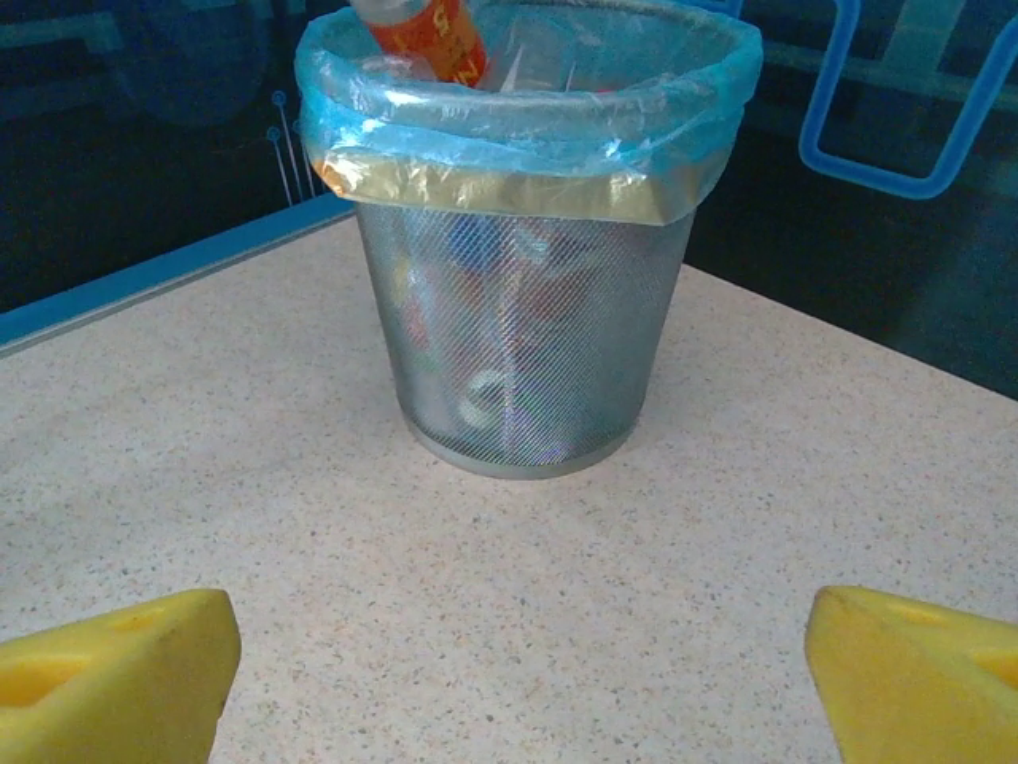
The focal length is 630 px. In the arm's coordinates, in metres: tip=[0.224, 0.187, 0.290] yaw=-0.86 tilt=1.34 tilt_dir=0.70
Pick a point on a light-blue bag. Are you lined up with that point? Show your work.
Light-blue bag: at (525, 136)
Going straight down, the gripper lands: below the picture
Gap right in the picture ≈ 0.006 m
Gap up in the picture ≈ 0.235 m
Picture right, in the arm's axes = (cos(yaw), sin(yaw)) = (cos(-0.86), sin(-0.86)) = (0.652, -0.758)
Picture up, in the arm's axes = (-sin(yaw), cos(yaw)) = (0.758, 0.652)
Move = gap right × picture right + gap up × picture up = 0.006 × (0.652, -0.758) + 0.235 × (0.758, 0.652) = (0.182, 0.149) m
New position = tip + move = (0.224, 0.187) + (0.182, 0.149) = (0.406, 0.336) m
Length of the move = √(0.182² + 0.149²) = 0.235 m
Lined up (within 0.02 m)? 0.235 ≥ 0.02, so no
